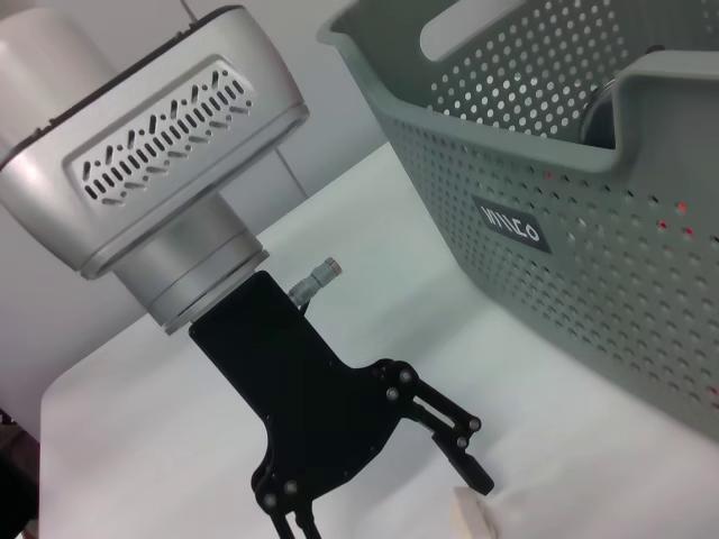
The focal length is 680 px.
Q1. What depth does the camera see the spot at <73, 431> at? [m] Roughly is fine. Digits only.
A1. 0.60

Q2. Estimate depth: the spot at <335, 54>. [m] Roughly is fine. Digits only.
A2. 0.73

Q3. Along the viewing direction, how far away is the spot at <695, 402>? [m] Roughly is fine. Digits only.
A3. 0.28

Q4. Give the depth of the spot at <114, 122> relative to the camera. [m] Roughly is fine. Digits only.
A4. 0.22

